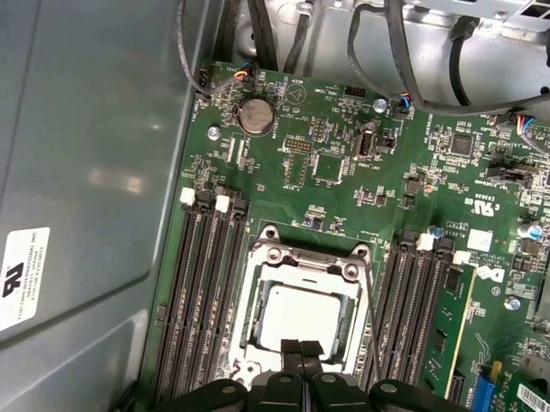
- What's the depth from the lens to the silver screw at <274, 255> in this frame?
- It's about 20.0 cm away.
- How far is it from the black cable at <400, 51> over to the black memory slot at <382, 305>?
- approx 13.6 cm
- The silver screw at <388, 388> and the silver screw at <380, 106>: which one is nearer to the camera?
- It looks like the silver screw at <388, 388> is nearer.
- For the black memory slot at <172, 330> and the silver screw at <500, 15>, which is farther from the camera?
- The black memory slot, I'd say.
